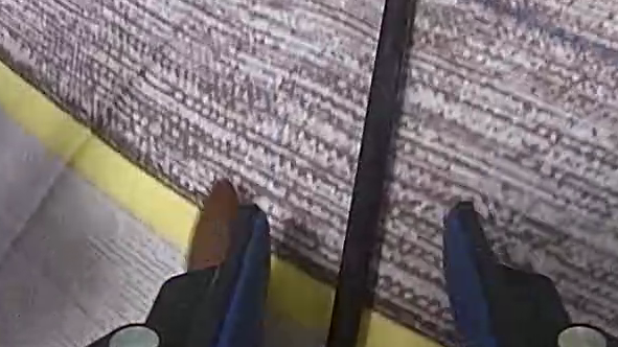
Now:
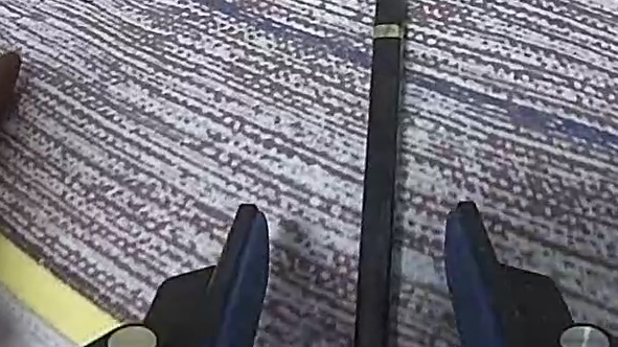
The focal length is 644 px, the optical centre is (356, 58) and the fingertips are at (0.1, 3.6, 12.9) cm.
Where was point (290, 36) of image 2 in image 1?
[585, 46]
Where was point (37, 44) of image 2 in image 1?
[287, 36]
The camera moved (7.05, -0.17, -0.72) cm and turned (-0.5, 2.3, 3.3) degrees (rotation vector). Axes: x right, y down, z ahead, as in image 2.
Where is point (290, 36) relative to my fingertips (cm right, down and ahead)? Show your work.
Same point in image 1: (585, 46)
Lens distortion: small
Corrected for the turn = (585, 46) rotated by (0.5, -2.3, -3.3) degrees = (555, 28)
Disparity in x = 555 − 290 = 265 px
Pixels from centre = 555 − 356 = 199 px
Depth = (focal length × move right − pixels from centre × move ahead) ÷ disparity = (644 × 7.05 − 199 × (-0.72)) ÷ 265 = (4540.2 − (-143.28)) ÷ 265 = 4683.48 ÷ 265 = 17.7 cm
Right of the camera = (x − centre x) × depth ÷ focal length = (290 − 356) × 17.7 ÷ 644 = -1.8 cm
Down from the camera = (y − centre y) × depth ÷ focal length = (36 − 58) × 17.7 ÷ 644 = -0.6 cm
Offset = (right, down, depth) − fingertips = (-1.8, -0.6, 17.7) − (0.1, 3.6, 12.9) = (-1.9, -4.2, 4.8) cm
If I closed now, would that point be between the fingertips? no
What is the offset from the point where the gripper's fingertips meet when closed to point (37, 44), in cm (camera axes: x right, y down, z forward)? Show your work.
Same point in image 1: (287, 36)
Lens distortion: too large to triangulate
Estimated depth ≈ 17.8 cm
Right of the camera ≈ -9.7 cm
Down from the camera ≈ -0.4 cm
Offset = (right, down, depth) − fingertips = (-9.7, -0.4, 17.8) − (0.1, 3.6, 12.9) = (-9.8, -4.0, 4.9) cm
If I closed now, would that point be between the fingertips? no
